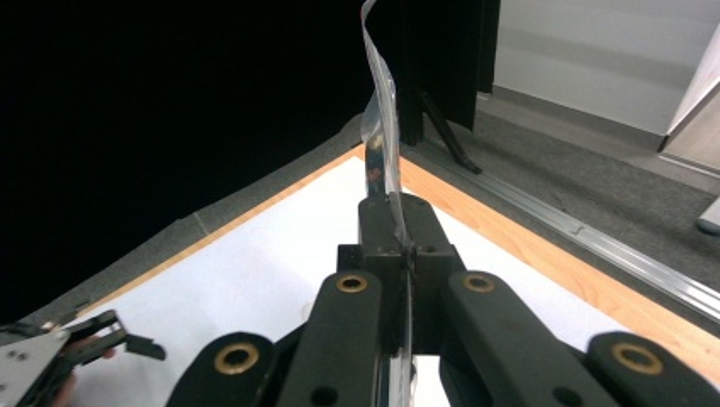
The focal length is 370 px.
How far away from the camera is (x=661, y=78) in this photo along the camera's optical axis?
4.324 ft

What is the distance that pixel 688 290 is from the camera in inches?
40.94

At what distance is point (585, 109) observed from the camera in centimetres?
160.5

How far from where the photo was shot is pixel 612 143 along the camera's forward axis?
1.54 metres

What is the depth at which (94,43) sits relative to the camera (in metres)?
0.98

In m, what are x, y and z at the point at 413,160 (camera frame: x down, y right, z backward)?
(-0.195, 0.246, -1.681)

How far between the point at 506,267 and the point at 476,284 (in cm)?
40.8

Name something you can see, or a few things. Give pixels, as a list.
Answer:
- bag (386, 119)

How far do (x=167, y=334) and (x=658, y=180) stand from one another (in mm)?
1640

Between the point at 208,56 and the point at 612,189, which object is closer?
the point at 208,56

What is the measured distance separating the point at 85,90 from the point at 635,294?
1.30 meters

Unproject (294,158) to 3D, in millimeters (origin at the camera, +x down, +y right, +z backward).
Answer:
(-200, -291, -1662)

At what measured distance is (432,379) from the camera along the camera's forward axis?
0.36 meters

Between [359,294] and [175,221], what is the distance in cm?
166.0

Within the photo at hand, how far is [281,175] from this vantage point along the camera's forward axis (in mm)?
1677

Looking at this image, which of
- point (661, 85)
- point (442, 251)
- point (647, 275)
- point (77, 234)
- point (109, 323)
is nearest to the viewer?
point (442, 251)

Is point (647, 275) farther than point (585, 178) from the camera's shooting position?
No

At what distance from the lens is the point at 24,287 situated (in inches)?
46.57
